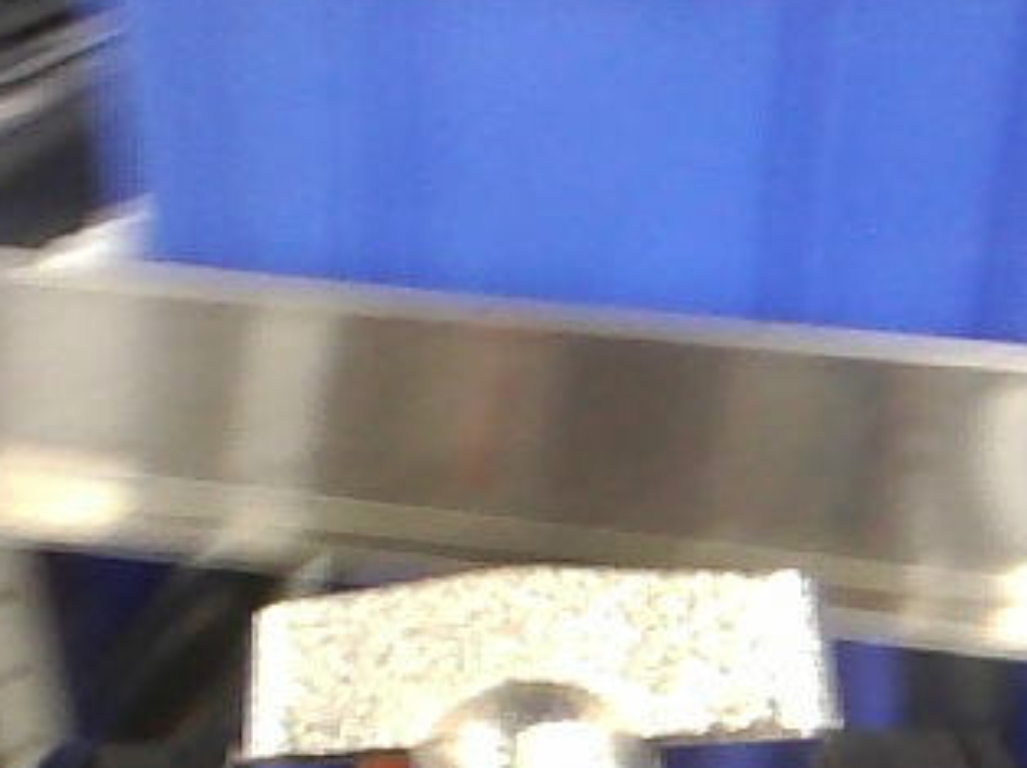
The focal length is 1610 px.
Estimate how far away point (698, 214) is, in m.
0.48
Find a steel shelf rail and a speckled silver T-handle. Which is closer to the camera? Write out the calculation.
Steel shelf rail: at (636, 436), depth ≈ 49.1 cm
Speckled silver T-handle: at (538, 658), depth ≈ 11.3 cm
Compare the depths: 11.3 < 49.1
Answer: speckled silver T-handle
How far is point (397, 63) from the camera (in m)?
0.48
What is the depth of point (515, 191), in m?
0.49
